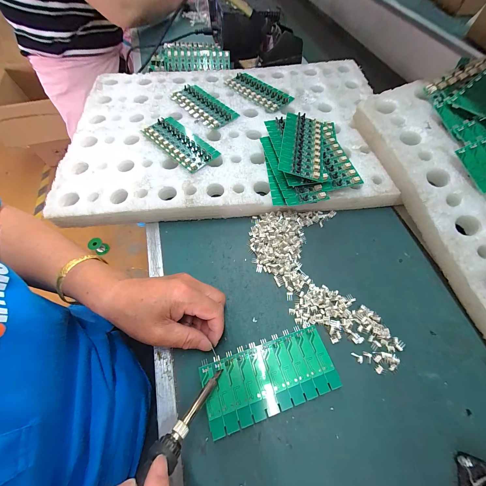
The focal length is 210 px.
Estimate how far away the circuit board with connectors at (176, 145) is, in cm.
35.8
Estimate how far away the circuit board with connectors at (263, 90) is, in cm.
42.9
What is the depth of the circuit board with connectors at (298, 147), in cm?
31.9
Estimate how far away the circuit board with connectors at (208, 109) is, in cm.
40.8
